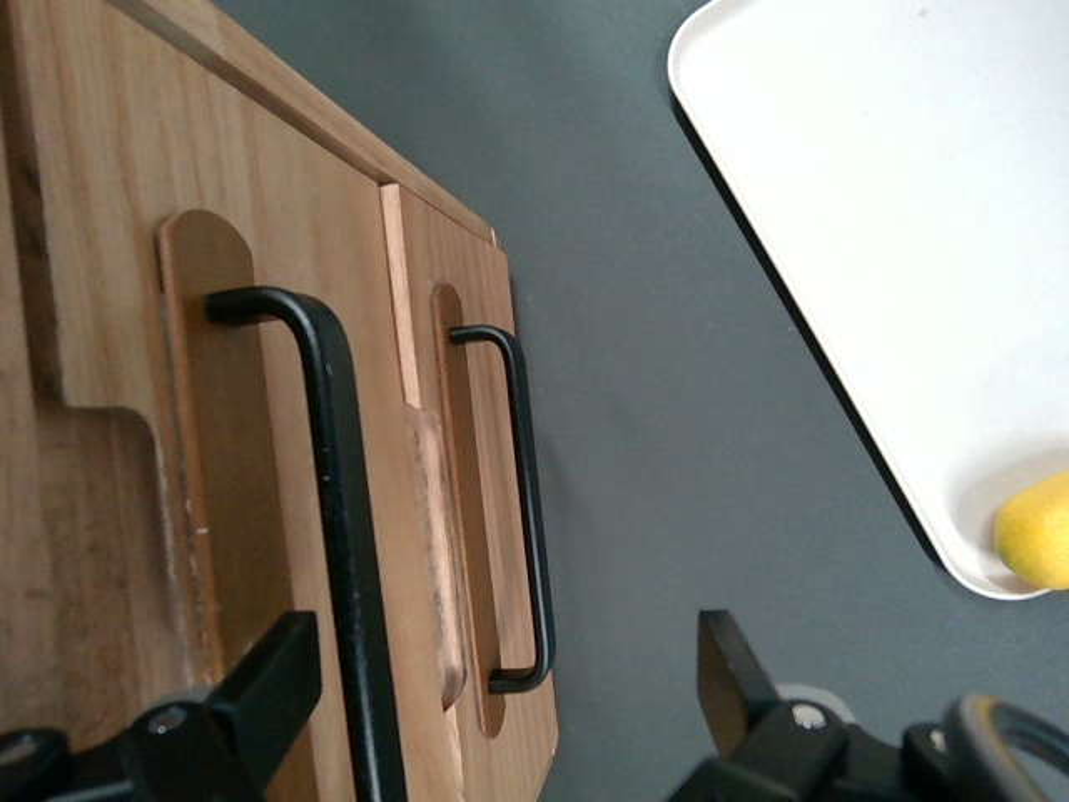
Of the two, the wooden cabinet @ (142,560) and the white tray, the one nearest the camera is the wooden cabinet.
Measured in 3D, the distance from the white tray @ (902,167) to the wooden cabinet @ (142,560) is 40.6 centimeters.
